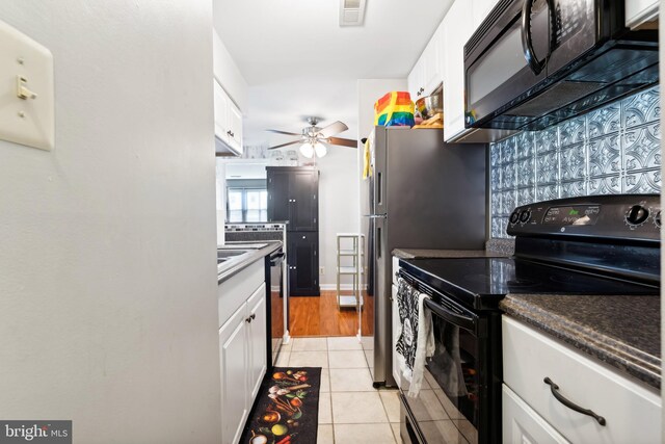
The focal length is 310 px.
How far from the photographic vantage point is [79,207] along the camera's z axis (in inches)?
15.9

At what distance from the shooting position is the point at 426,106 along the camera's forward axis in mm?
2141

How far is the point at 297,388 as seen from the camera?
204 centimetres

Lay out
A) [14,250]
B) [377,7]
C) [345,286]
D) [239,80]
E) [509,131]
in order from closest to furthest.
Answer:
[14,250] → [509,131] → [377,7] → [239,80] → [345,286]

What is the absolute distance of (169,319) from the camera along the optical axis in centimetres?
64

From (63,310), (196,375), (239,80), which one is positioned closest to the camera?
(63,310)

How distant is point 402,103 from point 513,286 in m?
1.50

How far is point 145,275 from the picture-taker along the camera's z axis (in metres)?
0.55

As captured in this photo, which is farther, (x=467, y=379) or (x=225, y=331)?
(x=225, y=331)

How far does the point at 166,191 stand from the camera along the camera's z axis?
2.05ft

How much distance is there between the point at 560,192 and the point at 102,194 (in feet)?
5.38

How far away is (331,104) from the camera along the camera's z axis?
3582 mm

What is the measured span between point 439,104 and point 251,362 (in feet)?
6.34

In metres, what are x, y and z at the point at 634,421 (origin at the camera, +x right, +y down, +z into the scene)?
(0.47, 0.31, 0.49)

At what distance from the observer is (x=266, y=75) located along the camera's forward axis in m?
2.83

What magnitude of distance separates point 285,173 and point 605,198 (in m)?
4.03

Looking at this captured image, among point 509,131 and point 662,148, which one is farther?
point 509,131

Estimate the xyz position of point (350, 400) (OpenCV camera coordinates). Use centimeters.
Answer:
(11, 109, 191)

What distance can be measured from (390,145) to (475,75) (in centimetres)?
66

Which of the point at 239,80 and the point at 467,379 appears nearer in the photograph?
the point at 467,379

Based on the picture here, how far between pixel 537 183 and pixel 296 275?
3.57 m

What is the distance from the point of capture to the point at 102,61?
0.45 m

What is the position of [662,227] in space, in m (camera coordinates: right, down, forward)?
(0.41, 0.01, 0.39)
